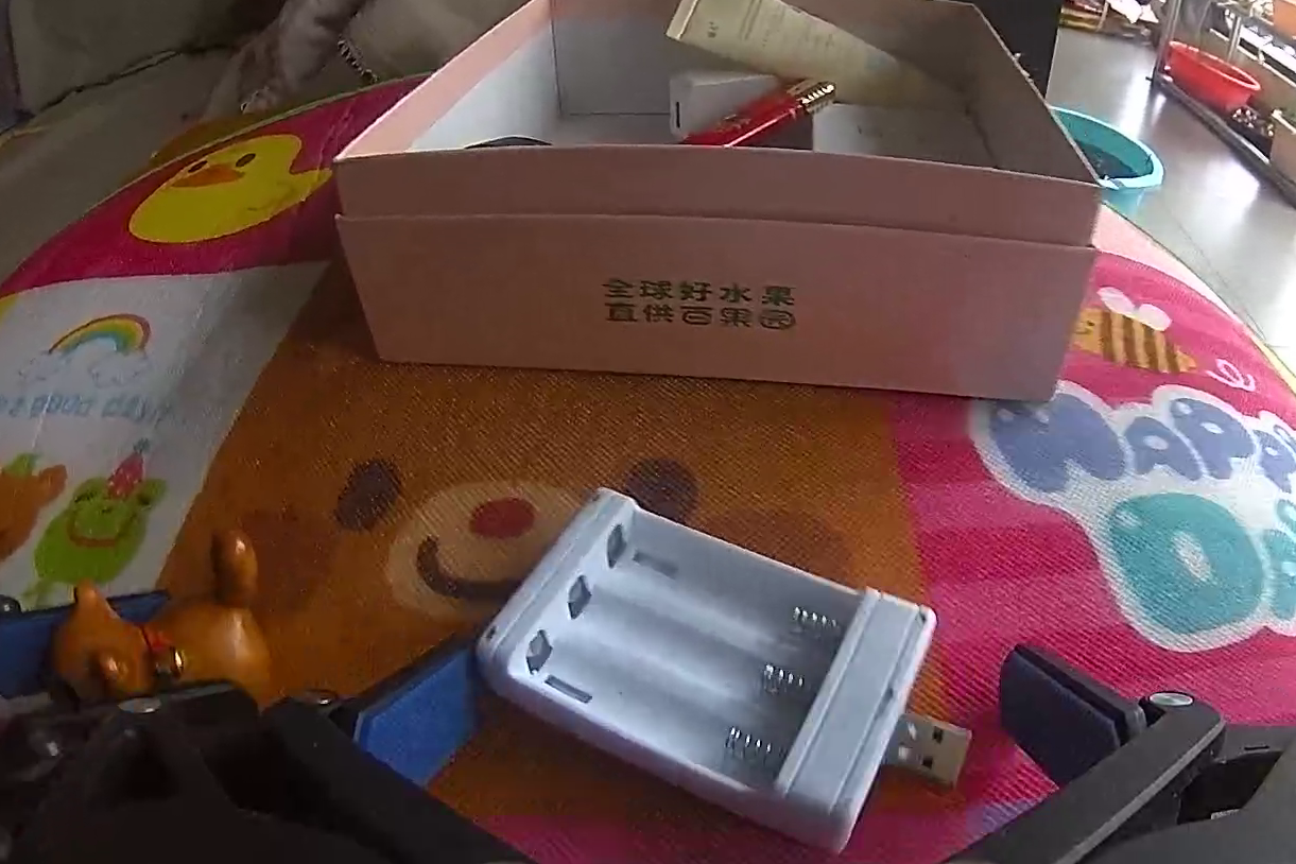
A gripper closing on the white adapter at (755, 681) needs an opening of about 4.3 cm.
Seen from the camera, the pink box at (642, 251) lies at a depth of 19.1 cm.
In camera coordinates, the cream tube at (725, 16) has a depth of 29.8 cm.
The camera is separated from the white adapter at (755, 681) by 13.0 cm.
